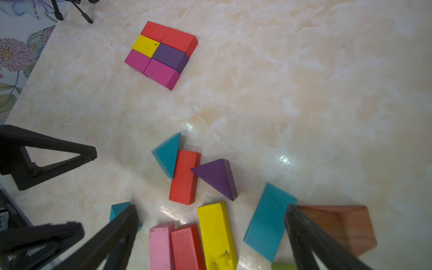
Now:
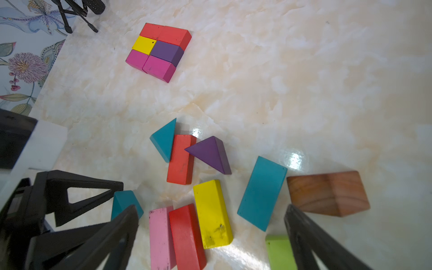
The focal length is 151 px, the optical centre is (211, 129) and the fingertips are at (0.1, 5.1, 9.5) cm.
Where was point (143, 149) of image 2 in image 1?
[143, 160]
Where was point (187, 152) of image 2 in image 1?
[192, 172]
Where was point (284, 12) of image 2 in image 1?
[298, 29]
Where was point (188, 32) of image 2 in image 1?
[195, 37]
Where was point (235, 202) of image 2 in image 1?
[241, 227]
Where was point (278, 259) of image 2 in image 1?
out of view
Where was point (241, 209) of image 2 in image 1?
[248, 236]
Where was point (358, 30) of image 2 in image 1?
[374, 59]
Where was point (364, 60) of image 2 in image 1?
[378, 91]
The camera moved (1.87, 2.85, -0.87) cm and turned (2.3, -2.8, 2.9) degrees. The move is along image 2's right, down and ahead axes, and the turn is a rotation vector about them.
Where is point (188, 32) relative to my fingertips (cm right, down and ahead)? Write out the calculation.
Match in image 1: (195, 37)
Lens distortion: small
With the camera's turn undone = (195, 37) rotated by (-2.3, 2.8, -2.9) degrees = (198, 46)
Parallax in y = 46 - 32 = 14 px
Pixels from centre = 46 - 129 = -83 px
Depth = (focal length · move down - pixels from centre · move ahead) / parallax = (151 · 2.85 - (-83) · (-0.87)) / 14 = (430.35 - 72.21) / 14 = 358.14 / 14 = 25.6 cm
Right of the camera ≈ -3.8 cm
Down from the camera ≈ -15.3 cm
Offset = (right, down, depth) - fingertips = (-3.8, -15.3, 25.6) - (0.1, 5.1, 9.5) = (-3.9, -20.4, 16.1) cm
Would closing now pinch that exact spot? no
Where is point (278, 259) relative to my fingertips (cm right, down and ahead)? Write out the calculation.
Match in image 1: out of view, so can't triangulate
Depth ≈ 13.2 cm
Right of the camera ≈ 5.9 cm
Down from the camera ≈ 10.6 cm
Offset = (right, down, depth) - fingertips = (5.9, 10.6, 13.2) - (0.1, 5.1, 9.5) = (5.8, 5.5, 3.7) cm
Would closing now pinch that exact spot? no
